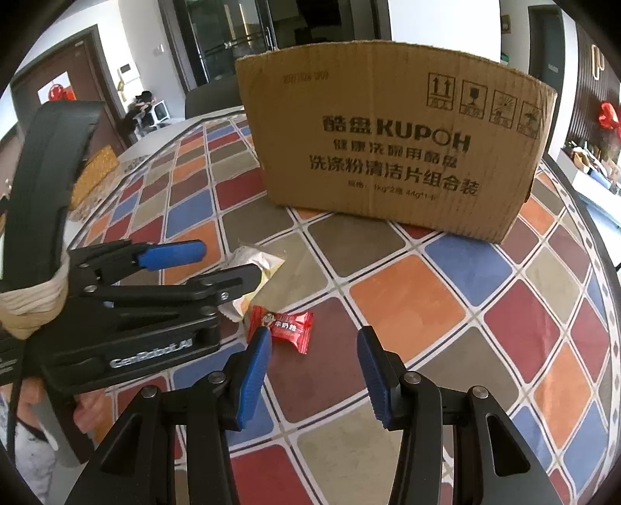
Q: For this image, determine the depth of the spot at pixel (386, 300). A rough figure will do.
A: 16 centimetres
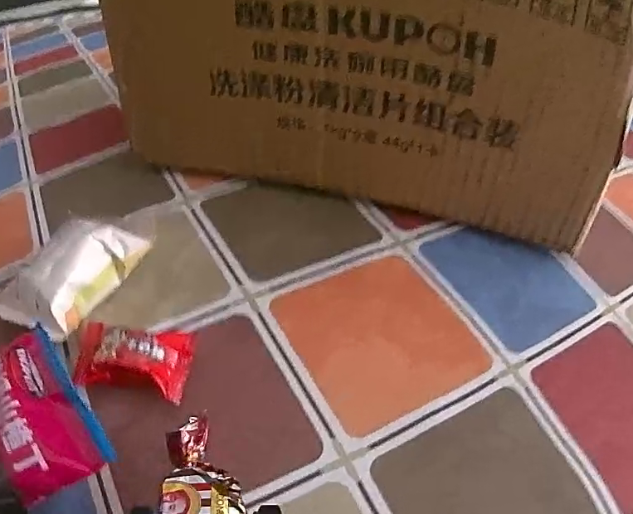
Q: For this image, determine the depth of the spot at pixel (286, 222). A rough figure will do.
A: 24 centimetres
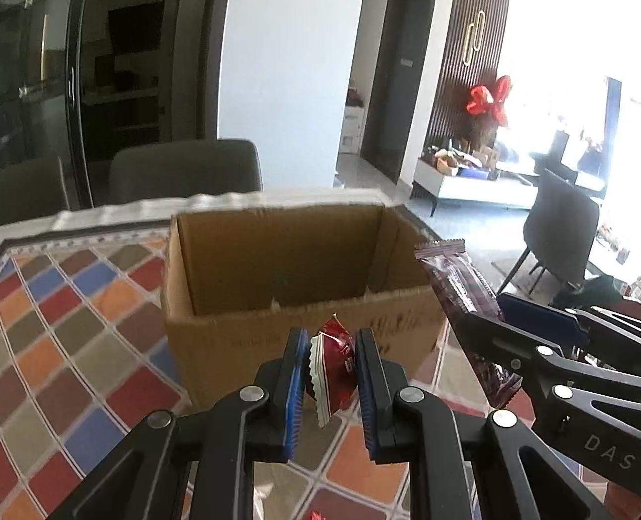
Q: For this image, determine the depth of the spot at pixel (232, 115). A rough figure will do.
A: 121 centimetres
